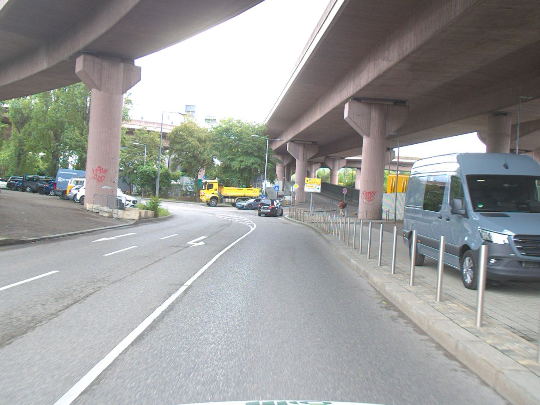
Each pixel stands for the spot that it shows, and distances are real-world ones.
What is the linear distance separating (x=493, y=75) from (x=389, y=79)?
44.0ft

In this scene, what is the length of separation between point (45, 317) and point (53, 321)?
328 millimetres

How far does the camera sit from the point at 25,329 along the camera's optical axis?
6.09 m

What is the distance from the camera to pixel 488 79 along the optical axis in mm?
48441

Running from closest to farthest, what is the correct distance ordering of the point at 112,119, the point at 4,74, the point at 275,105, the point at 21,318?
the point at 21,318
the point at 112,119
the point at 4,74
the point at 275,105

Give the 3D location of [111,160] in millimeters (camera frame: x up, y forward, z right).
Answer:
(2537, 34319, -10046)

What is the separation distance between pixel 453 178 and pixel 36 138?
2818 inches

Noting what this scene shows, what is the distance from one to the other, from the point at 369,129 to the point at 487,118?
50.5 ft

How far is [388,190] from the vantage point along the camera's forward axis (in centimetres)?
5875

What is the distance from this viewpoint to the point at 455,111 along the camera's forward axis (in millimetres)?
57902

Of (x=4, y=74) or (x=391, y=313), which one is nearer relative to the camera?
(x=391, y=313)

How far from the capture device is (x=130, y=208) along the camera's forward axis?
3554cm

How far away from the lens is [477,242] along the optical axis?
1000cm

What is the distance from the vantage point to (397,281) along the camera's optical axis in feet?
31.3

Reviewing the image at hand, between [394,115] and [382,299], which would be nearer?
[382,299]

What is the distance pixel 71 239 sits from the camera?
722 inches

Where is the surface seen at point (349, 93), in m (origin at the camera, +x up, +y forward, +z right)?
(8.93, 46.89, 6.84)

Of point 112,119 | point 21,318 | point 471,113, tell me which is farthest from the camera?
point 471,113

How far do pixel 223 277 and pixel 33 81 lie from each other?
128 feet

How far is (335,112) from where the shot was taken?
56805 millimetres

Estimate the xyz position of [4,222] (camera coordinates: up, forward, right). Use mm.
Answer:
(-732, 21003, -10333)

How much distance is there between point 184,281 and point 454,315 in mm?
4890

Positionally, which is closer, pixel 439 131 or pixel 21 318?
pixel 21 318
